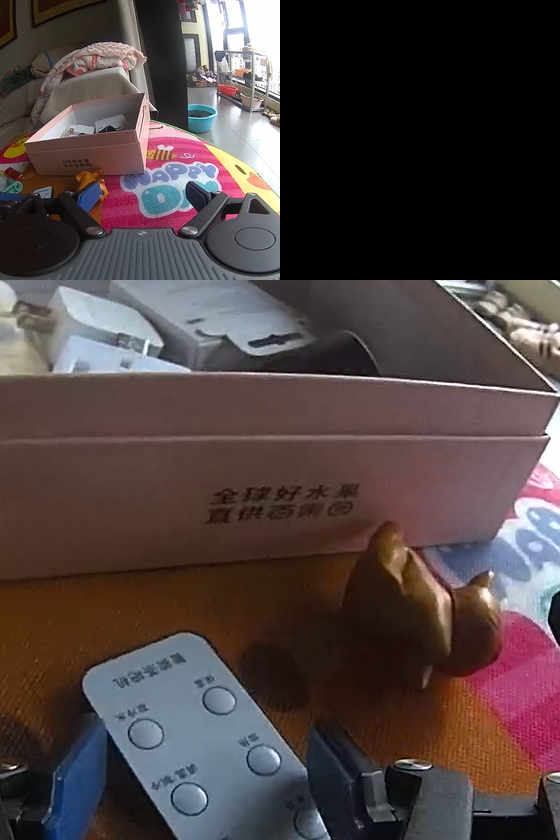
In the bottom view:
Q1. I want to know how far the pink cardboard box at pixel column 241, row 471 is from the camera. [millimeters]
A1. 195

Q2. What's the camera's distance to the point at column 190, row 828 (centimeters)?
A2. 13.5

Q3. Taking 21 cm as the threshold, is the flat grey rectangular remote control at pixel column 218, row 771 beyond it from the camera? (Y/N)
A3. N

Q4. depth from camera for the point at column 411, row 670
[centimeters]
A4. 19.9

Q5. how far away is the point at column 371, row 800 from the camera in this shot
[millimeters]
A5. 102

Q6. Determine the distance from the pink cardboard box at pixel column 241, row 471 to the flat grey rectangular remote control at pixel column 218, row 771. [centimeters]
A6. 8.7

